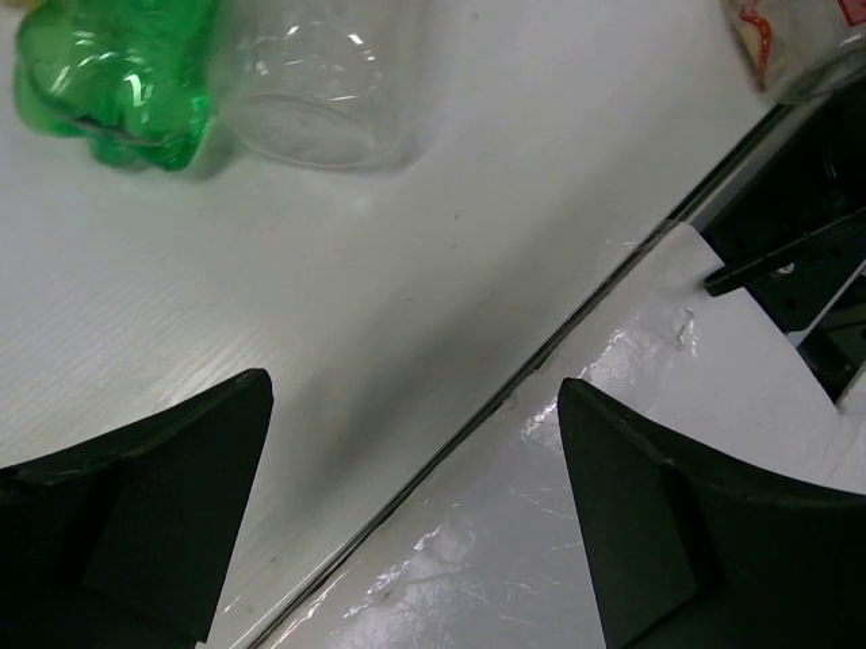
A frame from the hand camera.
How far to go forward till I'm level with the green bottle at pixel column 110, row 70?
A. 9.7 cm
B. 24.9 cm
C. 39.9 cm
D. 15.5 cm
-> A
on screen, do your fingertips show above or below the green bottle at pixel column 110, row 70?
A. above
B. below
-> B
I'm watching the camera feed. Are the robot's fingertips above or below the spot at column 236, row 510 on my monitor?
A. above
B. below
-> A
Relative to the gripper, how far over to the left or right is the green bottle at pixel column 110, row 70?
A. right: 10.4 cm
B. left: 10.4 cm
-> B
